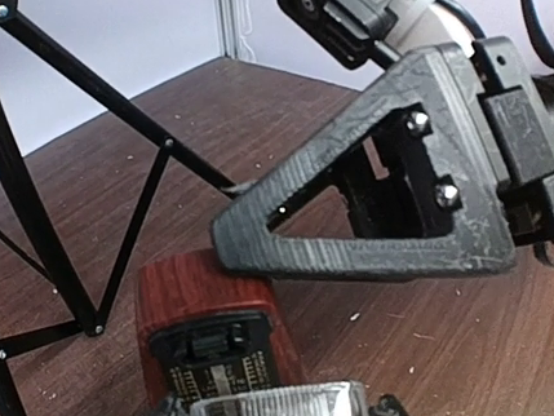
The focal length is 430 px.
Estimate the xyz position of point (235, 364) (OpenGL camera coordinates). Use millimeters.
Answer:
(-11, -41, -109)

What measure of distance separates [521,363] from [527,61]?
430mm

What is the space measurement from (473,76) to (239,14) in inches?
31.27

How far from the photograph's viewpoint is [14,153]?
21.9cm

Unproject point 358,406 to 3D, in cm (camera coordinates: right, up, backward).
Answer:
(1.7, -4.2, -8.4)

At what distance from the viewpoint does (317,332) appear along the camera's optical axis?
33.0cm

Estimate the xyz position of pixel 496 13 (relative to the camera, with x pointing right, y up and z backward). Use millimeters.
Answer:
(306, 267, -511)

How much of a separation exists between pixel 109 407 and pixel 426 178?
11.15 inches

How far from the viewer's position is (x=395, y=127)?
11.7cm

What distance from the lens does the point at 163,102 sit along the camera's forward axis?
66.5 cm

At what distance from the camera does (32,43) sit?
7.83 inches

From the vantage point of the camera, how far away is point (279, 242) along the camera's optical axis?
0.368ft

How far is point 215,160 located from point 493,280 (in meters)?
0.342

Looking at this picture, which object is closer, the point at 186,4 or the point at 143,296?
the point at 143,296

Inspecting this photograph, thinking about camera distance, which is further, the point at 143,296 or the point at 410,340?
the point at 410,340

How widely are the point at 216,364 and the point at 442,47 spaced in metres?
0.105

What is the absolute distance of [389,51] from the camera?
0.515 ft

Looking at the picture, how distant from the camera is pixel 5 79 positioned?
526 millimetres

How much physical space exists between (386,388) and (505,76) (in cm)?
24.4

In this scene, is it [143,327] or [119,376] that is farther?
[119,376]

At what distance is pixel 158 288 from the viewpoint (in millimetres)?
114

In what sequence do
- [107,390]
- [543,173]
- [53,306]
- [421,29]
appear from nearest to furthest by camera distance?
[543,173] → [421,29] → [107,390] → [53,306]

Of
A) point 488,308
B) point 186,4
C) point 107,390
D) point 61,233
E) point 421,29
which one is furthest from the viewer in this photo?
point 186,4
